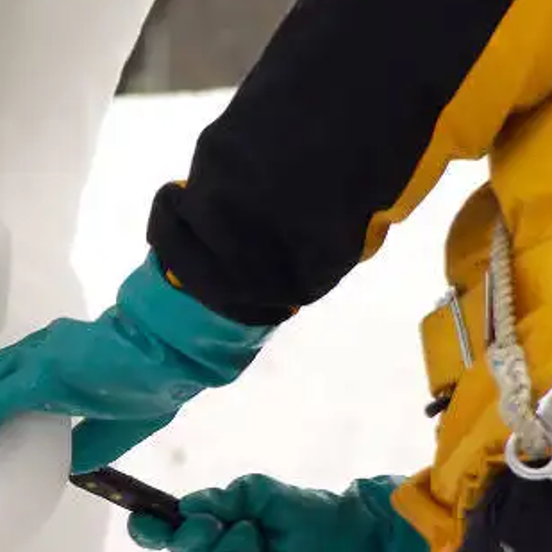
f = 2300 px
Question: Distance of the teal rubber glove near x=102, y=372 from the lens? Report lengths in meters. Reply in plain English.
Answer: That's 1.47 m.

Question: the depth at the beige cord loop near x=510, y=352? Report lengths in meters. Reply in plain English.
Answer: Roughly 1.37 m from the viewpoint.

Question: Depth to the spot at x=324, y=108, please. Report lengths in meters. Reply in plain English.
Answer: Maybe 1.38 m.

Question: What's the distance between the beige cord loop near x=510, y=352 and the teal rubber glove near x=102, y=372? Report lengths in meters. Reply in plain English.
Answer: Just about 0.26 m.

